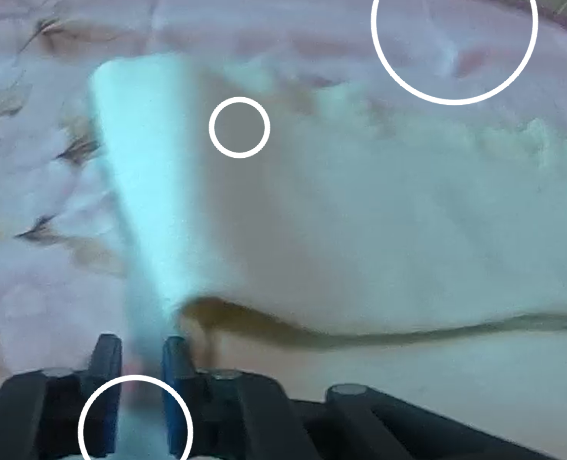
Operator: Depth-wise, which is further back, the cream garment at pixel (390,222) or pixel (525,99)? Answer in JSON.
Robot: {"estimate": "pixel (525,99)"}
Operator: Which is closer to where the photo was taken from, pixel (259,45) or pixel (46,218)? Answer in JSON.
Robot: {"estimate": "pixel (46,218)"}
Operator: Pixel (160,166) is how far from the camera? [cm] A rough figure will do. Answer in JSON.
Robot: {"estimate_cm": 19}
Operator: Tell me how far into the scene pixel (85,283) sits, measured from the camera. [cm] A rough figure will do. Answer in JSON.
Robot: {"estimate_cm": 17}
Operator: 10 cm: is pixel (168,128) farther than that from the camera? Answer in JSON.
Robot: {"estimate": true}
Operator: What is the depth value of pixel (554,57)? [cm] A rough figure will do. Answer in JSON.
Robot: {"estimate_cm": 54}
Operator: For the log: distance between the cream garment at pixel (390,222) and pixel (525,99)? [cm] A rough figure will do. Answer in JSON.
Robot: {"estimate_cm": 28}
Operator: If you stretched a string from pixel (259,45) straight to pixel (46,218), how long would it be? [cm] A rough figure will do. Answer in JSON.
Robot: {"estimate_cm": 19}
